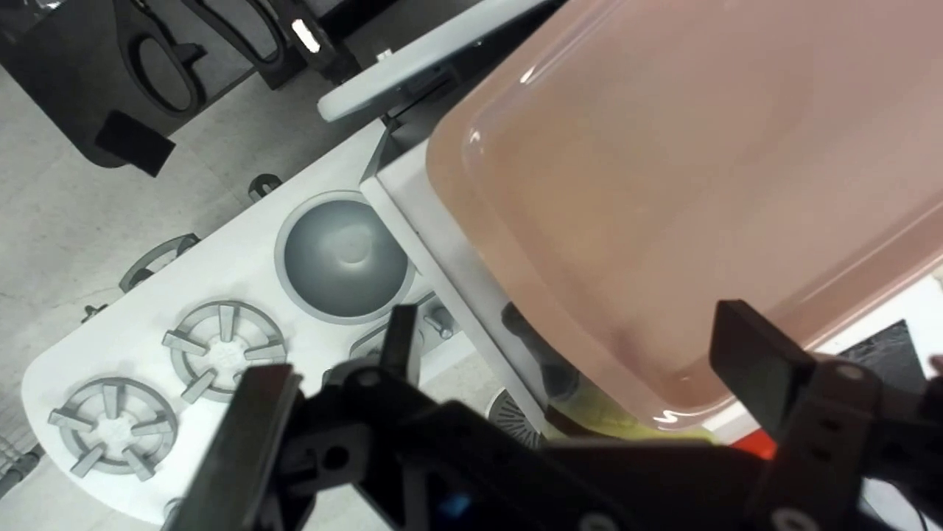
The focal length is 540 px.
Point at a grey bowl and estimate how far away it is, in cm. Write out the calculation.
Pixel: (345, 271)
Edge pixels: (297, 207), (378, 317)
Apparent span = √((378 − 297)² + (317 − 207)²) = 137 px
True span ≈ 15.8 cm
Depth = focal length × true span / apparent span = 540 × 15.8 / 137 = 62.3 cm
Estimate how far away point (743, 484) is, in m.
0.09
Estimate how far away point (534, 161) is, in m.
0.17
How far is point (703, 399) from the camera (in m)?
0.20
